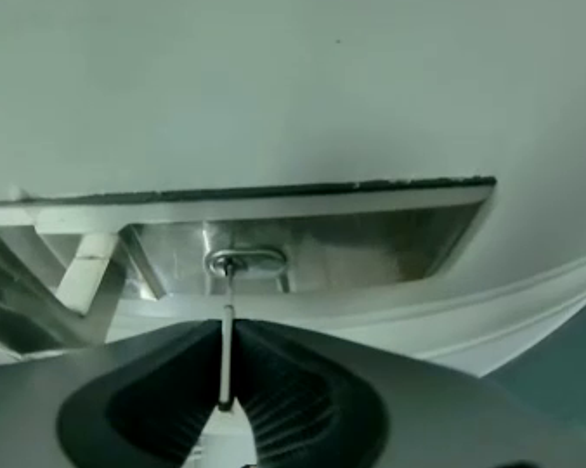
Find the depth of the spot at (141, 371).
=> 6.0 cm
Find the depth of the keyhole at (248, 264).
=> 13.0 cm
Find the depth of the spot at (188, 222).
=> 10.4 cm
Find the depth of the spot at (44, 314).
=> 6.6 cm
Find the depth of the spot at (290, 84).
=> 7.8 cm
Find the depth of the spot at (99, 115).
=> 7.2 cm
